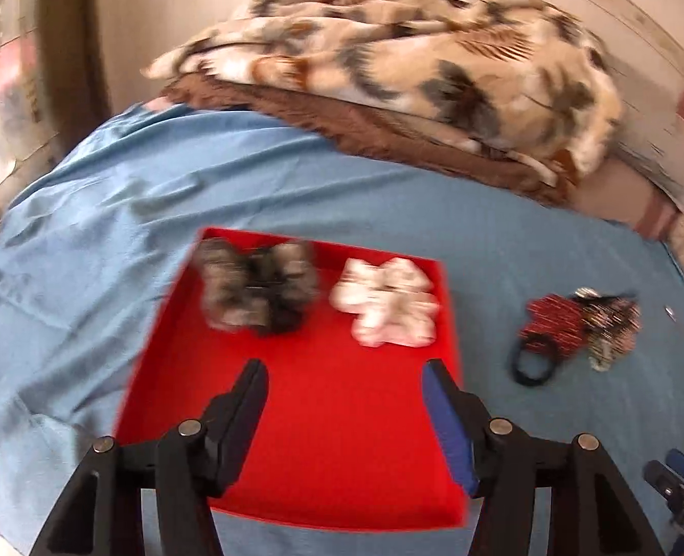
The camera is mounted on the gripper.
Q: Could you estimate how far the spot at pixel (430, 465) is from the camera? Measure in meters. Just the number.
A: 0.195
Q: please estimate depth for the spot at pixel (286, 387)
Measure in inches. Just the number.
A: 8.9
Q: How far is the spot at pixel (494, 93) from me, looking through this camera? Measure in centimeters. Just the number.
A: 37.6
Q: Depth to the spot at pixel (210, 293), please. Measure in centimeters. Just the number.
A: 22.2
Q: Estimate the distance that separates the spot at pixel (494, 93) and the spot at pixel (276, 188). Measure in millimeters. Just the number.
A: 357
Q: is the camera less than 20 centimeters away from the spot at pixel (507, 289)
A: No
